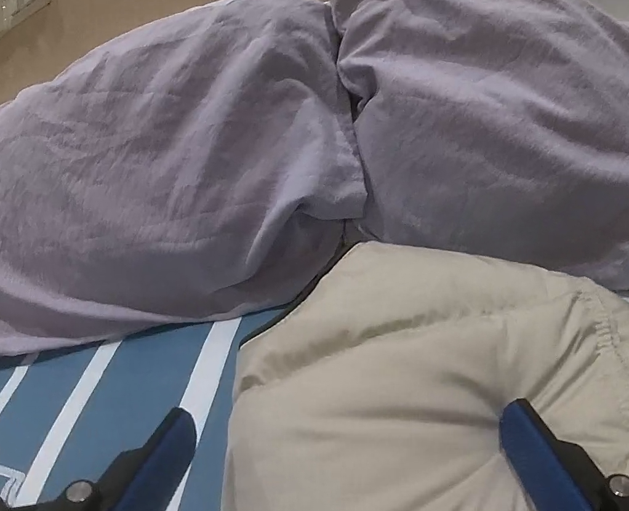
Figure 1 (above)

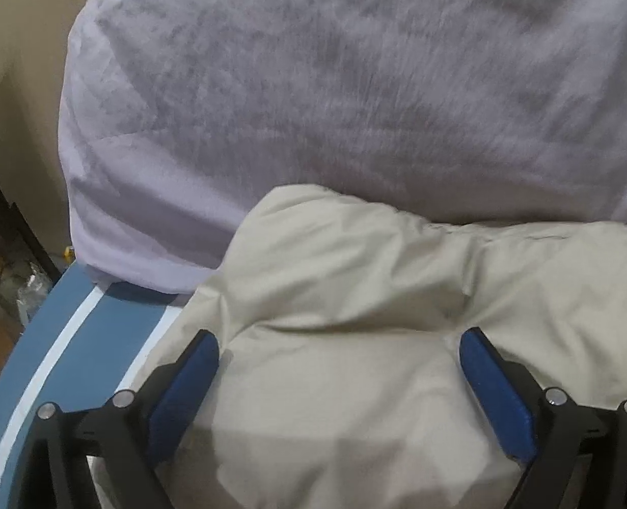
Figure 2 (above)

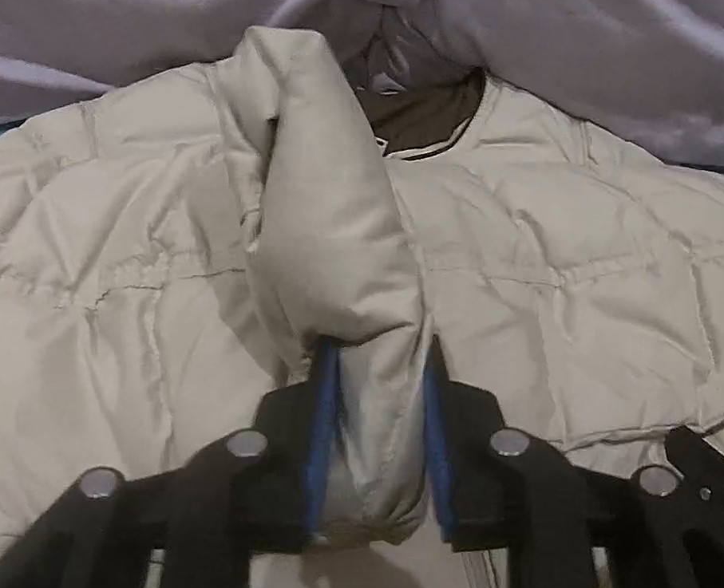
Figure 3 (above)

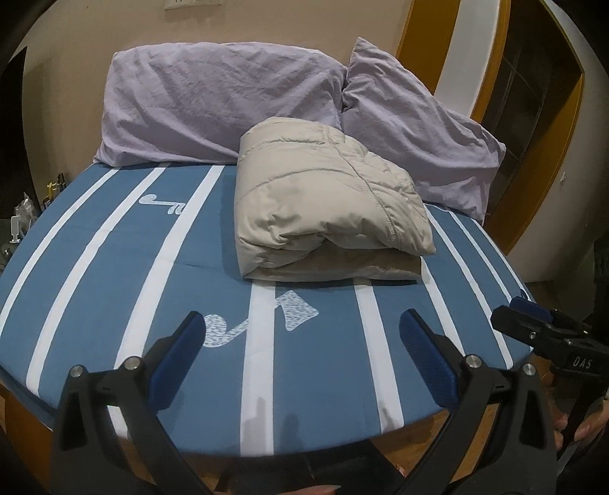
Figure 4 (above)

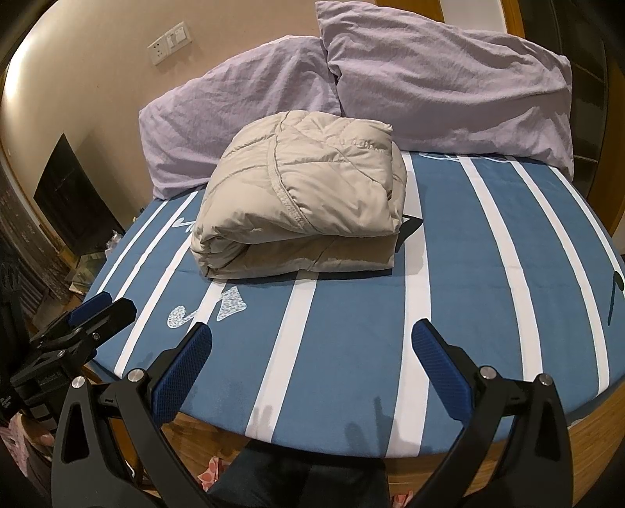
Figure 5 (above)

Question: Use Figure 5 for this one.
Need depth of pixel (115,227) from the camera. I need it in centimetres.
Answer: 87.2

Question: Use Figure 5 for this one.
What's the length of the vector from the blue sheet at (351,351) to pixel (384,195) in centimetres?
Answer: 16.1

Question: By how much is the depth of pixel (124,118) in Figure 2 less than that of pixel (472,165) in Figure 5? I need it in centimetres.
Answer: 19.8

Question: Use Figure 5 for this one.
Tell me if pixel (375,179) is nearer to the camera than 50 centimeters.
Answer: Yes

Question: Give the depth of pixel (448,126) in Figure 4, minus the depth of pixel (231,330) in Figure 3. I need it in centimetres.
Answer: 31.7

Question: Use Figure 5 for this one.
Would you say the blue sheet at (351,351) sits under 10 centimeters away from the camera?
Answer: No

